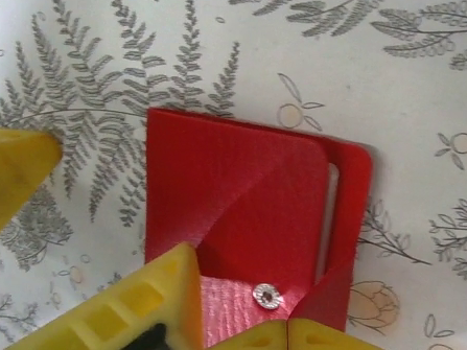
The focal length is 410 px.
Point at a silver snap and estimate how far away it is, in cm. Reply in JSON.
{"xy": [266, 296], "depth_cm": 13.6}
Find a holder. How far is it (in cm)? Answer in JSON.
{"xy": [238, 186], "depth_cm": 13.3}
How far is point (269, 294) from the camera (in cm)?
13.6
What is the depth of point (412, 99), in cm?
11.3
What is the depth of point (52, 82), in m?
0.183
